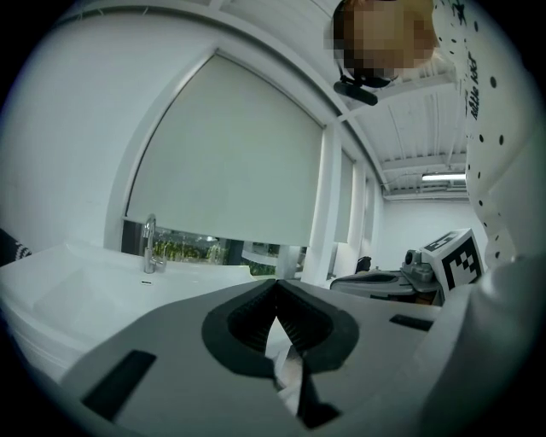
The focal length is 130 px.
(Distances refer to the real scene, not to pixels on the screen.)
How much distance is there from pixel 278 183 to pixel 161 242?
3.477ft

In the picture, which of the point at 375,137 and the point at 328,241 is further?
the point at 375,137

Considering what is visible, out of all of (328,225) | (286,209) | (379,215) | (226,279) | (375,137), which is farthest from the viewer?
(379,215)

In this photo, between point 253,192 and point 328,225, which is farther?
point 328,225

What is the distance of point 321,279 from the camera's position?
4.082 feet

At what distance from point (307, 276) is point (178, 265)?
1.194 m

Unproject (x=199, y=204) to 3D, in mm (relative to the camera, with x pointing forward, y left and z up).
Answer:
(710, 437, 72)

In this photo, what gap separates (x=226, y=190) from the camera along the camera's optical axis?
0.805 m

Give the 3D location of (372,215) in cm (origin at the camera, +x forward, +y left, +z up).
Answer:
(233.0, -209.6, 2.2)

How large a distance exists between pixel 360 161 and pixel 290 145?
166.8 centimetres

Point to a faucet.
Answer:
(150, 242)

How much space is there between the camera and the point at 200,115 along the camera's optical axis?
65.8 centimetres

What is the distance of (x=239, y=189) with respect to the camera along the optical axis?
0.856 meters

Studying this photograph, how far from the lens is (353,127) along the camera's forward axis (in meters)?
1.460

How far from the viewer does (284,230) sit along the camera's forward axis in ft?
3.631

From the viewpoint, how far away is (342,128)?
4.796 feet

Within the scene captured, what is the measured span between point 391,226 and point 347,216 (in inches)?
89.56

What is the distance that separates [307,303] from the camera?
0.068 meters
